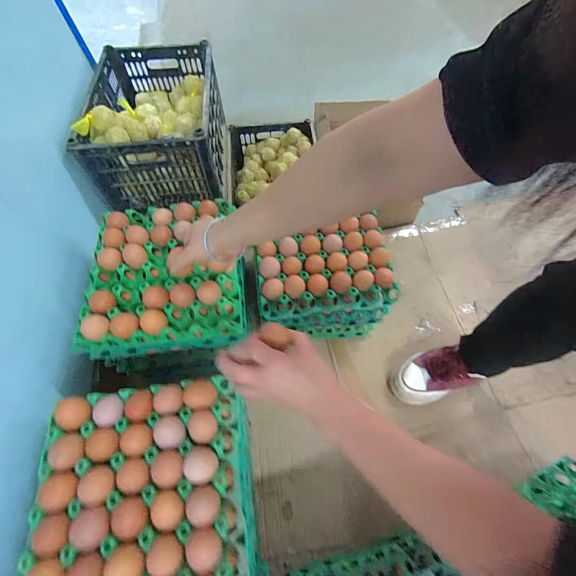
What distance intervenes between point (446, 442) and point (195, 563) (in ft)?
1.853

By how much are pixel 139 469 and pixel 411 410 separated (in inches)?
22.73

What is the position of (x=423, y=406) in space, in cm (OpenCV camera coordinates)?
(32.4, 28.2, 70.3)

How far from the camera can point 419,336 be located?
2.609 feet

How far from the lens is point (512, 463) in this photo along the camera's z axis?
0.648 metres

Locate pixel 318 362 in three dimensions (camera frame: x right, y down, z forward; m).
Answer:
(0.035, 0.086, 0.341)

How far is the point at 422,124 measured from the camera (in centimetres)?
22.7

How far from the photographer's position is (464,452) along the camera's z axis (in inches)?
25.68

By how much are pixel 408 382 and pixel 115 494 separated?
1.948 ft

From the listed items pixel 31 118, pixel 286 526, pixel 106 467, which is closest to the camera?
pixel 106 467

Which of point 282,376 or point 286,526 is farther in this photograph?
point 286,526

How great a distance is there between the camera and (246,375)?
33.6 centimetres

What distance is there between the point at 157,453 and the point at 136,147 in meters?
0.623

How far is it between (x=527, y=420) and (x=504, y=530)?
651 mm

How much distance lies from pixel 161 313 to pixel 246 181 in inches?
25.63

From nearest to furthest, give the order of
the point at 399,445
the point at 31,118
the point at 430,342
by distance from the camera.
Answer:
1. the point at 399,445
2. the point at 430,342
3. the point at 31,118

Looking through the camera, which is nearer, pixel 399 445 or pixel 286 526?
pixel 399 445

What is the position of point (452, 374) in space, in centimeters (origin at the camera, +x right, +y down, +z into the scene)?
(36.2, 19.0, 64.9)

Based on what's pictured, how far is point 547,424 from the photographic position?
692mm

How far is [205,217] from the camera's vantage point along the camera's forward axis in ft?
1.899

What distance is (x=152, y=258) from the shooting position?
57.3cm

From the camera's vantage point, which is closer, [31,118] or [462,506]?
[462,506]

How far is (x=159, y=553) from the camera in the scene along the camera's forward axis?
0.360m
